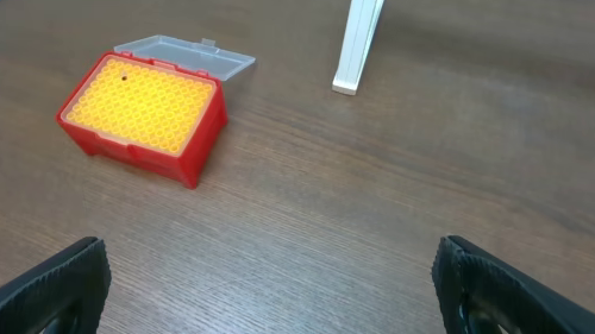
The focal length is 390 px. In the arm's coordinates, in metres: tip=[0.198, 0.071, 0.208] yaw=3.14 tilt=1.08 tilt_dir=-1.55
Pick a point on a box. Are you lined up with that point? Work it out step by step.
Box: at (145, 117)
Spot straight below the gripper: below the image
Offset right in the image ~ -0.115 m
Offset up in the image ~ 0.156 m
Image right, in the arm's axes = (cos(yaw), sin(yaw)) = (cos(3.14), sin(3.14)) = (-1.000, 0.002)
Image up, in the arm's axes = (-sin(yaw), cos(yaw)) = (-0.002, -1.000)
Move = offset right * image right + offset up * image up = -0.115 * (-1.000, 0.002) + 0.156 * (-0.002, -1.000) = (0.115, -0.156) m
New position = tip + move = (0.198, 0.071) + (0.115, -0.156) = (0.313, -0.085) m
Distance to move = sqrt(0.115**2 + (-0.156)**2) = 0.194 m
Lined up (within 0.02 m)? 0.194 >= 0.02, so no
